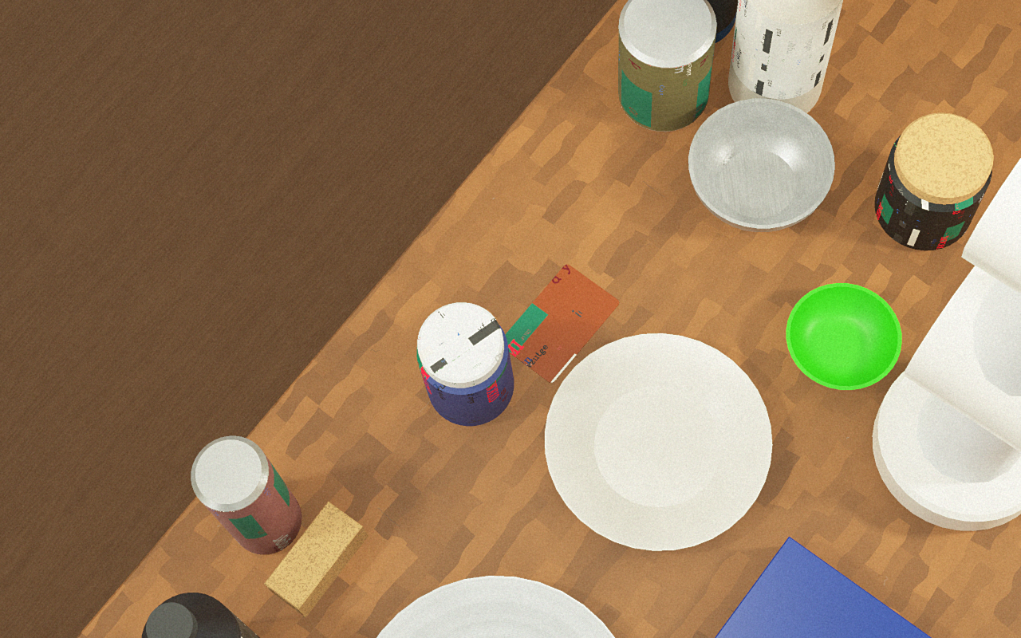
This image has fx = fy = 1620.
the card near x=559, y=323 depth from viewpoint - 1.26 metres
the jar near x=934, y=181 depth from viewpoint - 1.18 metres
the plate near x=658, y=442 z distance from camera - 1.22 metres
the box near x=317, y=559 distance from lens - 1.17 metres
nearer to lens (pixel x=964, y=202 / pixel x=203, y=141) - pixel x=964, y=202
